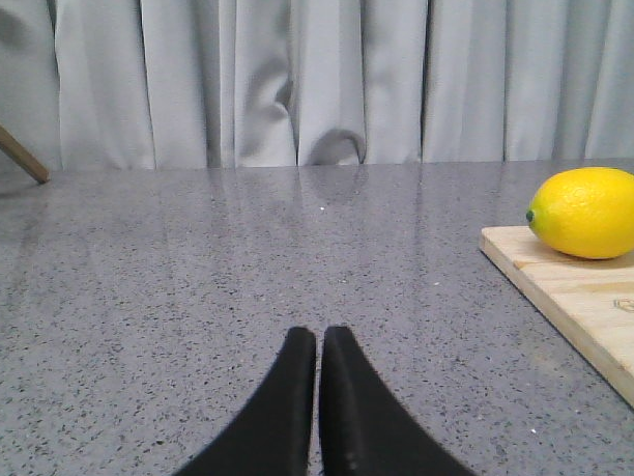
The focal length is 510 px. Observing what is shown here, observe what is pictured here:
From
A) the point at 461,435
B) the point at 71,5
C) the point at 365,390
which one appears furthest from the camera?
the point at 71,5

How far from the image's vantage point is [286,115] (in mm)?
726

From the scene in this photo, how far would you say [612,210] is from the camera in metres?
0.33

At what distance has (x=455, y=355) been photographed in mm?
293

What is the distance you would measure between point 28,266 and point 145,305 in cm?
13.7

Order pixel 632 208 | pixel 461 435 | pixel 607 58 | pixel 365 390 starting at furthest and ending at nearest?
pixel 607 58 > pixel 632 208 > pixel 461 435 > pixel 365 390

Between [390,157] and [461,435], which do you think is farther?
[390,157]

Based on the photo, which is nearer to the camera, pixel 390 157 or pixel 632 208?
pixel 632 208

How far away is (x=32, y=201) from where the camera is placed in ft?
1.92

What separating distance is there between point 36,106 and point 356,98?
43.1 centimetres

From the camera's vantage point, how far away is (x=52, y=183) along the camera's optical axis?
26.02 inches

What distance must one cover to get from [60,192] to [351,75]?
399 mm

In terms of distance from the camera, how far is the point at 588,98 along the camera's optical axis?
72.3 centimetres

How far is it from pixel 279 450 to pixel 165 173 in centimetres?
67.0

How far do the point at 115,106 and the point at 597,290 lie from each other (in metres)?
0.61

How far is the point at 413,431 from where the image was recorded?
7.6 cm

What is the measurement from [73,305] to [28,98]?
0.45 metres

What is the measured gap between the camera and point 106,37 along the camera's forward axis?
2.139 ft

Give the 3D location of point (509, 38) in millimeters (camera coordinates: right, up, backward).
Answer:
(265, 274, -698)

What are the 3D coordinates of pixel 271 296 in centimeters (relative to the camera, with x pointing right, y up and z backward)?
(-3.2, -4.1, -36.3)

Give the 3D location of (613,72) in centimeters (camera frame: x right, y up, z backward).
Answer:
(40.7, 22.7, -69.6)

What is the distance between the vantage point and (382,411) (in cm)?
8.1

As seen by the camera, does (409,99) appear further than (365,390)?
Yes
